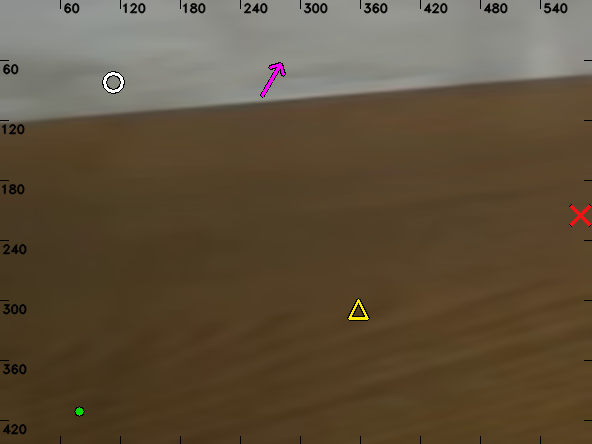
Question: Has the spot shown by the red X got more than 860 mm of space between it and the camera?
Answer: no

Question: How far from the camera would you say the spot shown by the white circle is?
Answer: about 632 mm

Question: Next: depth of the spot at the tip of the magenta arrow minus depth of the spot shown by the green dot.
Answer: about 266 mm

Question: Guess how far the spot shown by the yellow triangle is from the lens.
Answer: about 422 mm

